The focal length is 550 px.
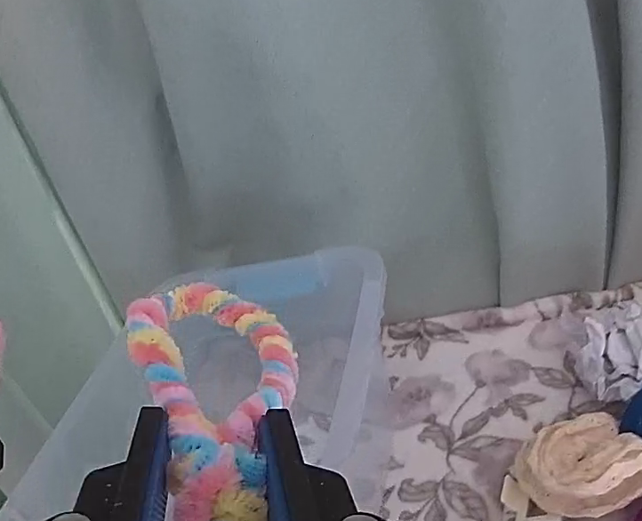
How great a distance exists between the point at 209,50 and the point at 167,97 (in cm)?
6.1

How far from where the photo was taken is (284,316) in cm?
45.3

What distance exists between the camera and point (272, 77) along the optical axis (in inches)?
15.48

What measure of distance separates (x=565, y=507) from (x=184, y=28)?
1.393ft

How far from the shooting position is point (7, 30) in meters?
0.368

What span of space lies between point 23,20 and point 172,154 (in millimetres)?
180

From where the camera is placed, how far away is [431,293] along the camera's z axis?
533 millimetres

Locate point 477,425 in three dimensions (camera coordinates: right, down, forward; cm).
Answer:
(13.8, 13.6, 43.6)

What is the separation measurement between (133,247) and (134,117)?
0.124 meters

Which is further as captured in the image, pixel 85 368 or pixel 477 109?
pixel 85 368

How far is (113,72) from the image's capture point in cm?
41.3

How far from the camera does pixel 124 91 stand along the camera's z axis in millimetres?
424

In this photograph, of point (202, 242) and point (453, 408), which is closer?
point (453, 408)

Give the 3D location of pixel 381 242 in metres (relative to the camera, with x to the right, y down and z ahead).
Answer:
(0.055, -0.016, 0.489)

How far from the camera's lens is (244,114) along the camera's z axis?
0.416 metres

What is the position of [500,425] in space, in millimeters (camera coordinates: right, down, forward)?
(155, 134, 426)

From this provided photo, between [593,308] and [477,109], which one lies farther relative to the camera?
[593,308]

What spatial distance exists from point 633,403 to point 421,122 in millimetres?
267

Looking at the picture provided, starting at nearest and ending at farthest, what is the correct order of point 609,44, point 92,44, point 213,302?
point 213,302, point 609,44, point 92,44

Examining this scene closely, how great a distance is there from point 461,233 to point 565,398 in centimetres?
17.4

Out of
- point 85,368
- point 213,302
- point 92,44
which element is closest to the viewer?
point 213,302

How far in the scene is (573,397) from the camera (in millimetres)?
421

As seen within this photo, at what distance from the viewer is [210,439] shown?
11.4cm
